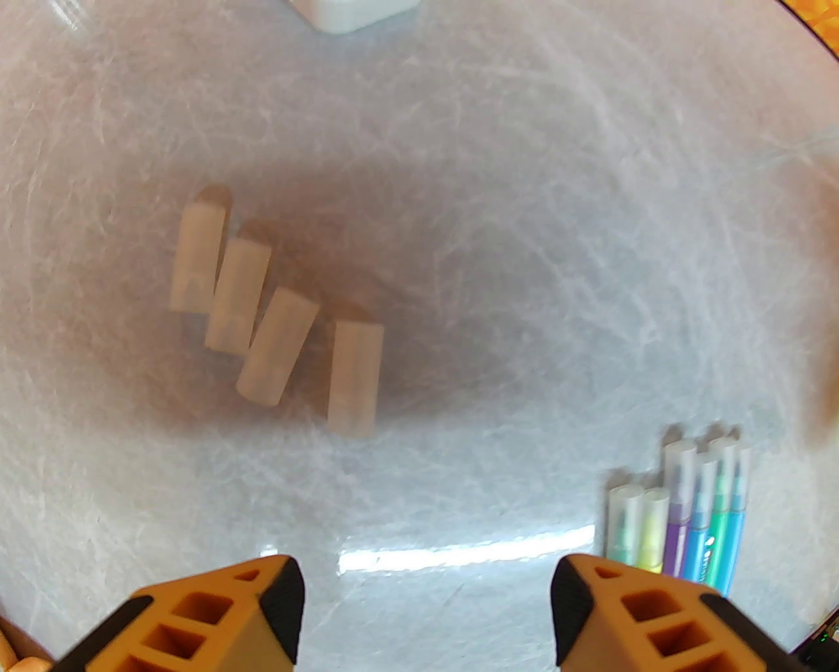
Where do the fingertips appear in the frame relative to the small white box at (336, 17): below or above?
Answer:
below
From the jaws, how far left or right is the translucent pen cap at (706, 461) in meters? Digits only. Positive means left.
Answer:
-0.141
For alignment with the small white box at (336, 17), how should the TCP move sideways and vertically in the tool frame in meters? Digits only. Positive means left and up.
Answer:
(+0.021, +0.138)
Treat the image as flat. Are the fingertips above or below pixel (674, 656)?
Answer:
above
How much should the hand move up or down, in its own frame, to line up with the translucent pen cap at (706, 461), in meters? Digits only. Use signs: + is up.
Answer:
-0.037
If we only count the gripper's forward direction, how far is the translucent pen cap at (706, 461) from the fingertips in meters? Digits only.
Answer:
0.058
